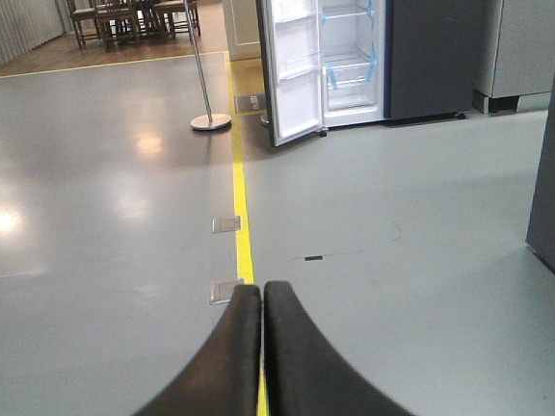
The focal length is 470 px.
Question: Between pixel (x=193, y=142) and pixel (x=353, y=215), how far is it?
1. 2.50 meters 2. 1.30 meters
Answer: 2. 1.30 meters

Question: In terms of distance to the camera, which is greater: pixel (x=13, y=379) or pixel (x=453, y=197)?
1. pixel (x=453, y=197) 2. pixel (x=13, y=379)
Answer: 1. pixel (x=453, y=197)

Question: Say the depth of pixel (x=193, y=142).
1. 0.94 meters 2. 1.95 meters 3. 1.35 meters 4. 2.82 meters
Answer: 4. 2.82 meters

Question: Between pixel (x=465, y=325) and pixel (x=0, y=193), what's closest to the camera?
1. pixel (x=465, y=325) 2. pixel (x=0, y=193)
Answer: 1. pixel (x=465, y=325)

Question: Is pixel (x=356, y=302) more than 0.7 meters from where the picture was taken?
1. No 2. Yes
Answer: 2. Yes

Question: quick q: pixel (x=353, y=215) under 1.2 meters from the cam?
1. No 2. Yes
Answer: 1. No

